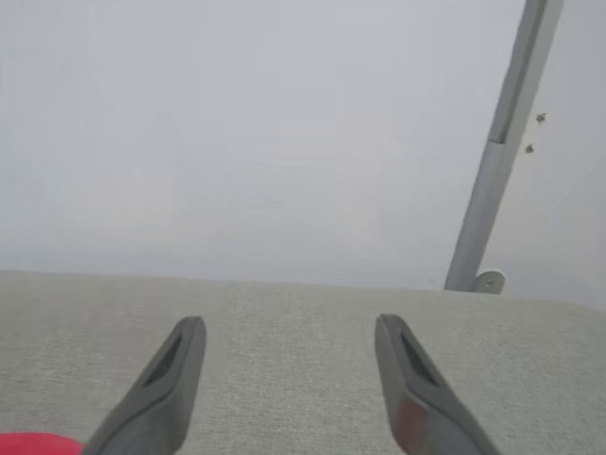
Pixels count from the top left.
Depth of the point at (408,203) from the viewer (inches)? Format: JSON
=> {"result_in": 21}
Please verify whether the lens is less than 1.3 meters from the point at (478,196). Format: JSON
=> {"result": true}
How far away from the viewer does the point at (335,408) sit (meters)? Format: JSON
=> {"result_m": 0.25}
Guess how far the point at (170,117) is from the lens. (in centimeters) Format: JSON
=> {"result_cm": 47}
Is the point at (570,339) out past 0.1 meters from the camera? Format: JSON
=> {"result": true}
